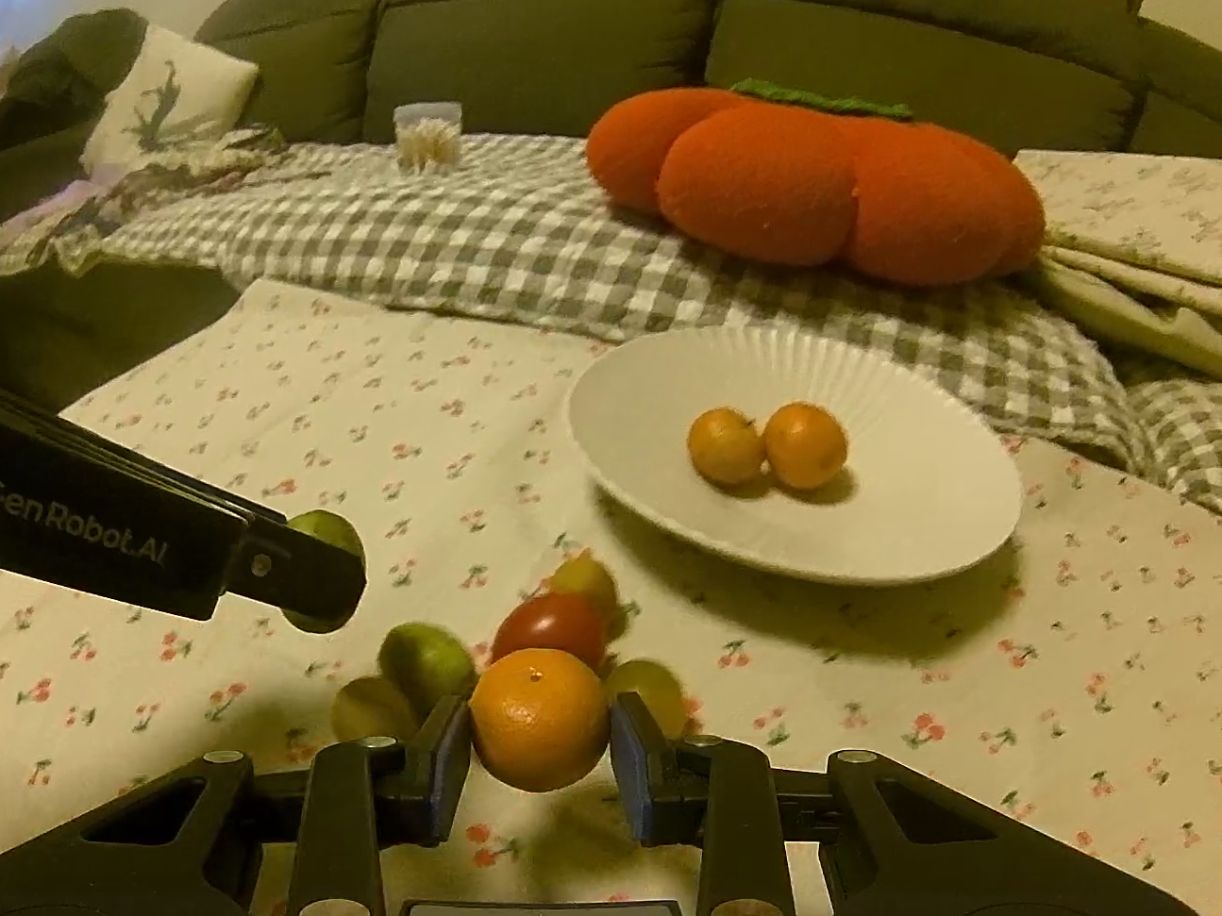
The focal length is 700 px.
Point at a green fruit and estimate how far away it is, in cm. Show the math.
Position in the image: (424, 657)
Opposite edges: (399, 687), (458, 639)
Size in the image = √((458 - 399)² + (687 - 639)²) = 76 px
Actual size ≈ 2.5 cm
Distance = focal length × actual size / size in the image = 700 × 2.5 / 76 = 23.0 cm
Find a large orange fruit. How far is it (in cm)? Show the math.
Position in the image: (539, 713)
Opposite edges: (530, 649), (549, 790)
Size in the image = √((549 - 530)² + (790 - 649)²) = 142 px
Actual size ≈ 2.8 cm
Distance = focal length × actual size / size in the image = 700 × 2.8 / 142 = 13.8 cm
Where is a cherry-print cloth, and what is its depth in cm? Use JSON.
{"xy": [1099, 683], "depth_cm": 22.2}
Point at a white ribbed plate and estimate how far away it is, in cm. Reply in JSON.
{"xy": [927, 500], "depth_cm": 29.4}
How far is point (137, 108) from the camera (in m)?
1.038
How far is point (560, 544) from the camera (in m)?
0.299
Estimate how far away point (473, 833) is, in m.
0.196
